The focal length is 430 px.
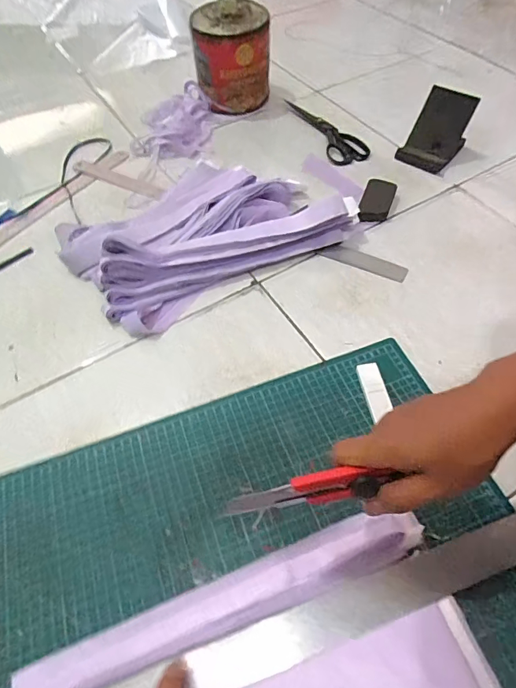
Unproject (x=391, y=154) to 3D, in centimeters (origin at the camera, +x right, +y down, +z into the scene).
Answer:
(24.4, -34.7, 78.0)

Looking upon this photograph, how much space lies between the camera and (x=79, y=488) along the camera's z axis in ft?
1.494

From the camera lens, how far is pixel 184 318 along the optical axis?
58.4 cm

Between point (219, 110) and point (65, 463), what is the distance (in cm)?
71.2

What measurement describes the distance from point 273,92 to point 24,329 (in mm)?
713

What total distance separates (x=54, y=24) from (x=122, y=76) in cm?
33.6

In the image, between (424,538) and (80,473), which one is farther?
(80,473)

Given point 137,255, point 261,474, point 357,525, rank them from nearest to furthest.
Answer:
point 357,525, point 261,474, point 137,255

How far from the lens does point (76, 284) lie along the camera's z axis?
0.618 meters

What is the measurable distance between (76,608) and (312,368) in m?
0.348

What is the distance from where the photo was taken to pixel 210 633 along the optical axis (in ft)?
1.220

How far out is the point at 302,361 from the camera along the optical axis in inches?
21.49

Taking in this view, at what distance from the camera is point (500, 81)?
90.9cm

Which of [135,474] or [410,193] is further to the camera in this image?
[410,193]

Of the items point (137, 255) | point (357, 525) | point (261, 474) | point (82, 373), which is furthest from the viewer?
point (137, 255)

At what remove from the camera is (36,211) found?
70.2cm

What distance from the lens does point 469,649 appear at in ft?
1.196

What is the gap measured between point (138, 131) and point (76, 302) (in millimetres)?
431

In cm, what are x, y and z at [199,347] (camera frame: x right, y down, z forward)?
(-7.7, 0.5, 56.1)

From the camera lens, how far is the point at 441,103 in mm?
740

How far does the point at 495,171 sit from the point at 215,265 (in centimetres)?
52.8

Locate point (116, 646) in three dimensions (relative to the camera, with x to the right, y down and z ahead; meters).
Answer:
(-0.120, 0.258, 0.364)
